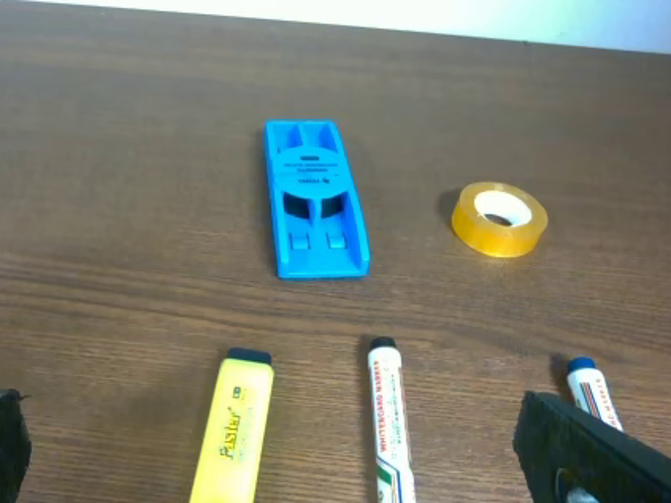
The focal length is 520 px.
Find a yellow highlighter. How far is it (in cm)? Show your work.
Location: (237, 422)
Opposite edges: (207, 430), (263, 441)
Apparent size = √((263 − 207)² + (441 − 430)²) = 57 px
Physical size ≈ 2.5 cm
Depth = focal length × physical size ÷ apparent size = 520 × 2.5 ÷ 57 = 22.8 cm
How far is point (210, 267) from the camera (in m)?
0.31
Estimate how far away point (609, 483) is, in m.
0.07
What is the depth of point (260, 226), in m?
0.34
